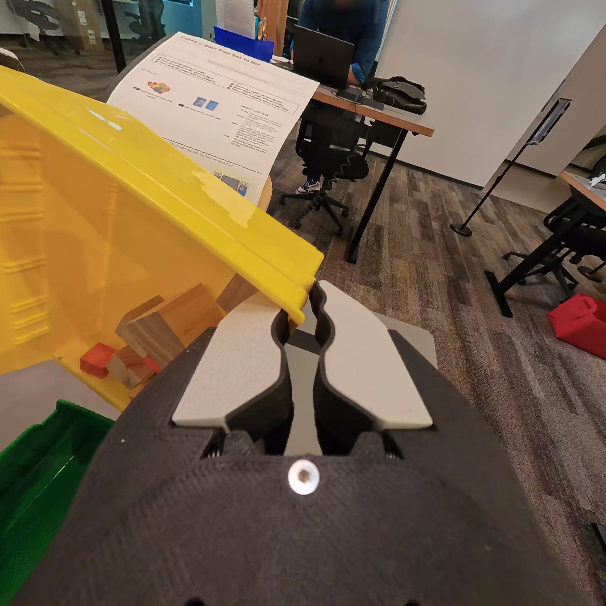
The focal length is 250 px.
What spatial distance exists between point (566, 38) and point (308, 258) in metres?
4.897

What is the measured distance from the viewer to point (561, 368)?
172.8 cm

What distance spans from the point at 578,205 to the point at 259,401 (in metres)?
3.031

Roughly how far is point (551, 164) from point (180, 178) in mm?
7286

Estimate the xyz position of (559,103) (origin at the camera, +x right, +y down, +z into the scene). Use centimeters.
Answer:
(198.3, -153.7, 196.3)

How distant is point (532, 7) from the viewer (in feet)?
8.934

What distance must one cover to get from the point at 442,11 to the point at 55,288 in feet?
15.041

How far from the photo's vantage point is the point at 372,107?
126.2 centimetres

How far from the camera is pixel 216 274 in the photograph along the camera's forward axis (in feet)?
0.649

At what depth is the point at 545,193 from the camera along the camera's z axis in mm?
4553

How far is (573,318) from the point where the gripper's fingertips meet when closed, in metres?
2.624

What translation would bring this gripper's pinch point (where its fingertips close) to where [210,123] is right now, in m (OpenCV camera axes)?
(-0.146, -0.273, 0.257)

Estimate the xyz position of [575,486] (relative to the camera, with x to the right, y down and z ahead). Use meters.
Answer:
(1.297, 0.874, 1.208)

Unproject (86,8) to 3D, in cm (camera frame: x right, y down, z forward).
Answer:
(-340.4, -463.8, 400.6)

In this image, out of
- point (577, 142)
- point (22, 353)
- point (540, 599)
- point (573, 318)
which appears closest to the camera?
point (540, 599)

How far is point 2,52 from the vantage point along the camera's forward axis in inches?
5.20

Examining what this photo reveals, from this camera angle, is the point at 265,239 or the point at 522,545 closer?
the point at 522,545

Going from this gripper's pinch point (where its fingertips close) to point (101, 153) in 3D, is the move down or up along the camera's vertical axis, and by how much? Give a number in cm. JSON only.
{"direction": "up", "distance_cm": 5.5}

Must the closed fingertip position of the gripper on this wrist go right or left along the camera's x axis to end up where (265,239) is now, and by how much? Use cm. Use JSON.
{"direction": "left", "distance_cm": 2.0}

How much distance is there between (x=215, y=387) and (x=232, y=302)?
0.360 ft

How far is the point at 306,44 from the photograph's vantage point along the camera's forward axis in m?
1.292

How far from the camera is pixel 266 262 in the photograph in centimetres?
11.4

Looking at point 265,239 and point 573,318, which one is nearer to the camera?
point 265,239

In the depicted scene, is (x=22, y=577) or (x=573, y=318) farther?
(x=573, y=318)

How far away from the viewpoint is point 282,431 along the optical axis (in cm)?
44.0

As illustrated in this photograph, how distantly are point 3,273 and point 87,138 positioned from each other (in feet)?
0.474

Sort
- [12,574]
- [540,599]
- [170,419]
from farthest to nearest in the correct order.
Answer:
[12,574] > [170,419] > [540,599]
